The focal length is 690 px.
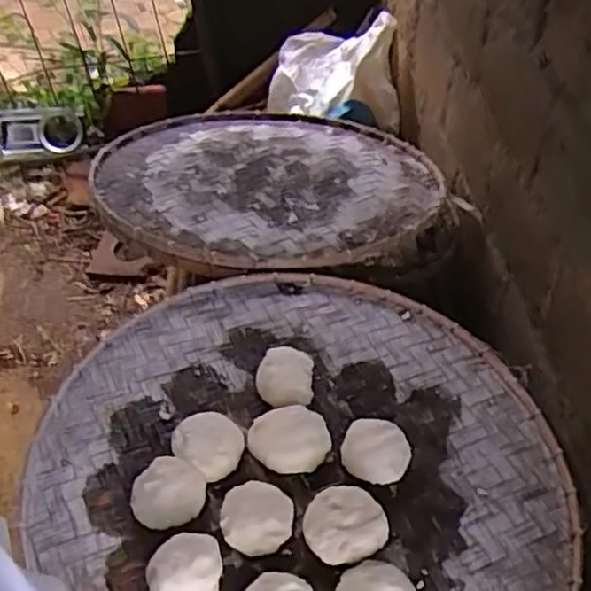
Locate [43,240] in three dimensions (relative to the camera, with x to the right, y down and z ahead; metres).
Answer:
(-0.744, -0.160, 2.042)

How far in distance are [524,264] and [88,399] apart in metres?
0.781

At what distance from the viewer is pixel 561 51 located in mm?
1069

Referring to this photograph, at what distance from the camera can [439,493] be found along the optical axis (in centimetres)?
90.0

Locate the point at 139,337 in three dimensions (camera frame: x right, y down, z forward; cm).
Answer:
(-23.1, 6.2, 101.6)

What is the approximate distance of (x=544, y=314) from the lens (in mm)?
1137

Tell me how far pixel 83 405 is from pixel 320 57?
1.304m

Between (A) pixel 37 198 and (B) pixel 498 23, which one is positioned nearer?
(B) pixel 498 23

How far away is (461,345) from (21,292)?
1.329m

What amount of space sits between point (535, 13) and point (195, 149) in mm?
670

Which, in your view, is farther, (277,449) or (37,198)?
(37,198)

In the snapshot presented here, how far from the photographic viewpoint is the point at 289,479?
0.896 m

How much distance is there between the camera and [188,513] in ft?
2.738

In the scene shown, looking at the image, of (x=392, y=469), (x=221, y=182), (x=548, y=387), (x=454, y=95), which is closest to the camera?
(x=392, y=469)

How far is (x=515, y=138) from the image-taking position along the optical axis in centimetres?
120.7

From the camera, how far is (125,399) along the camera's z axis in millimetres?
944

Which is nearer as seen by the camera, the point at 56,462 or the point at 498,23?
the point at 56,462

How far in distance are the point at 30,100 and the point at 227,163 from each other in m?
1.125

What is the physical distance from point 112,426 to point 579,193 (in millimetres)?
734

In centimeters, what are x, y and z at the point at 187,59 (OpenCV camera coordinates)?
(-33.0, -71.4, 215.5)

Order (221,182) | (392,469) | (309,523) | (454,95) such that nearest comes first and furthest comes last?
(309,523) < (392,469) < (221,182) < (454,95)

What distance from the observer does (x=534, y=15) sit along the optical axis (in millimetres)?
1109

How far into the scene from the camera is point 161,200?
4.193 feet
